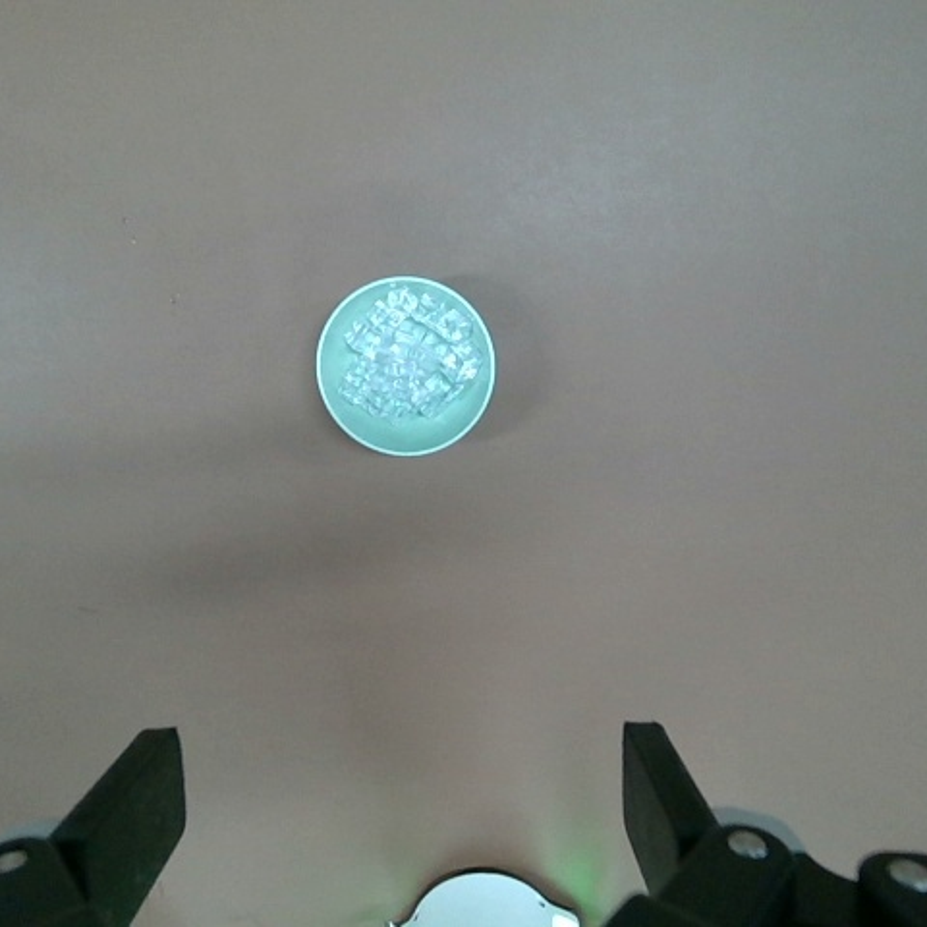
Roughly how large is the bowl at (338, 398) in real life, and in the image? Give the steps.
True size ≈ 13.6 cm
Edge pixels: (315, 366), (495, 366)
Size in the image = 495 − 315 = 180 px
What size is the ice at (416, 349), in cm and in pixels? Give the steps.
True size ≈ 10.3 cm
Edge pixels: (367, 408), (451, 308)
Size in the image = √((451 − 367)² + (408 − 308)²) = 131 px
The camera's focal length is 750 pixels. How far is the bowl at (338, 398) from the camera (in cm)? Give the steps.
Depth = focal length × true size ÷ size in the image = 750 × 13.6 ÷ 180 = 56.7 cm
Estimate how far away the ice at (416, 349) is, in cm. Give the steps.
Depth = focal length × true size ÷ size in the image = 750 × 10.3 ÷ 131 = 59.0 cm
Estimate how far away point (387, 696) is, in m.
0.686
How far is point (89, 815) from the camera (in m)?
0.115
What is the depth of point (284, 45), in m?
0.558
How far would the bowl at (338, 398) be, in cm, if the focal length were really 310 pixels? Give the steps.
Depth = focal length × true size ÷ size in the image = 310 × 13.6 ÷ 180 = 23.4 cm
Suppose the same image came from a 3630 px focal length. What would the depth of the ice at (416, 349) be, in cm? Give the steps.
Depth = focal length × true size ÷ size in the image = 3630 × 10.3 ÷ 131 = 285.4 cm
